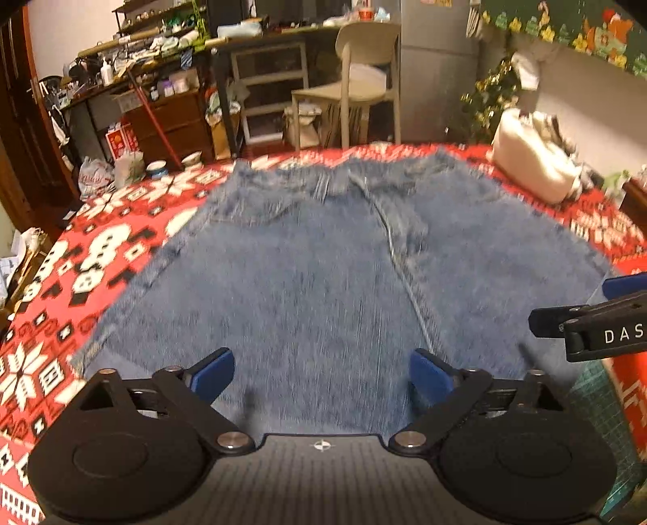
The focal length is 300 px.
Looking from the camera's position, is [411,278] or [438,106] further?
[438,106]

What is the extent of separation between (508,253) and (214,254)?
0.281 m

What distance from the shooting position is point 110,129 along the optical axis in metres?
1.478

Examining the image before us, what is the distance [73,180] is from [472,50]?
264.7cm

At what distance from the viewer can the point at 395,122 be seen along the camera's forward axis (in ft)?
3.901

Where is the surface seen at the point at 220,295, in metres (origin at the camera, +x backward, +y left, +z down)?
(-0.235, 0.082, 0.011)

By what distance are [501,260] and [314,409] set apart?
0.207m

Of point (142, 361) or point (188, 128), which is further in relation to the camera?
point (188, 128)

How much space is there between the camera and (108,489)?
1.40 inches

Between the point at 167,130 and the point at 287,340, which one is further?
the point at 167,130

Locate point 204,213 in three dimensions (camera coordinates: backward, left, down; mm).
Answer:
(-322, 137, -79)

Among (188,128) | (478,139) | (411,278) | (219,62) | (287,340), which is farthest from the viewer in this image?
(188,128)

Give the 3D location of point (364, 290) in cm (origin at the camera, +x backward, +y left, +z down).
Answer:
(-23.0, -3.2, 0.7)

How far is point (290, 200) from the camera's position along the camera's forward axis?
1.052 feet

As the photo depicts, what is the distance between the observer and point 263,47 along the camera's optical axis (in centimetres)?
137.5

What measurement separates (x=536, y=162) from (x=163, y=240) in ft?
1.585

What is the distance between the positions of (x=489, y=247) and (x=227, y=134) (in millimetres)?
1608

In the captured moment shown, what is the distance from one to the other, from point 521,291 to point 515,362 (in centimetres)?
7.3

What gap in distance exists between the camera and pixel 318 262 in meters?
0.251

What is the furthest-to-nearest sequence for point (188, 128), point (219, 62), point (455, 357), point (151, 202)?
point (188, 128), point (219, 62), point (151, 202), point (455, 357)

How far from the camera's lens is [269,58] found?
1.467 m

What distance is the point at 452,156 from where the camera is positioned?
39.0 centimetres

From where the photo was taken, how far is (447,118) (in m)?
1.513
